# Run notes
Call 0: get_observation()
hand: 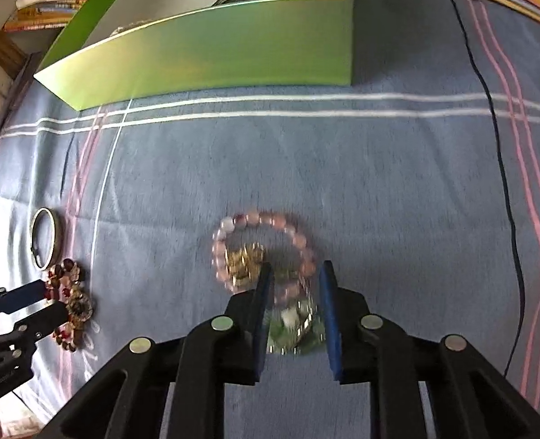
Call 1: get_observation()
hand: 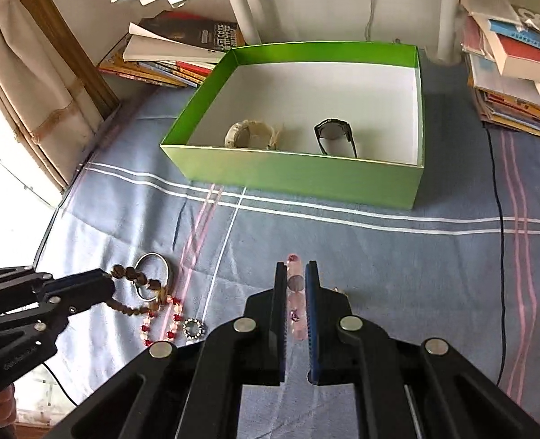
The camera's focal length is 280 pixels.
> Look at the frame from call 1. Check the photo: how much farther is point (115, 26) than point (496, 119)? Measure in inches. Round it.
8 inches
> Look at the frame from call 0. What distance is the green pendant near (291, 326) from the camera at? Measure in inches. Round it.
5 inches
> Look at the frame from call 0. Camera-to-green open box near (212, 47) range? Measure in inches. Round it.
6 inches
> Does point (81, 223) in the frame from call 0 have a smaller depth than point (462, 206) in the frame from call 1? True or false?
true
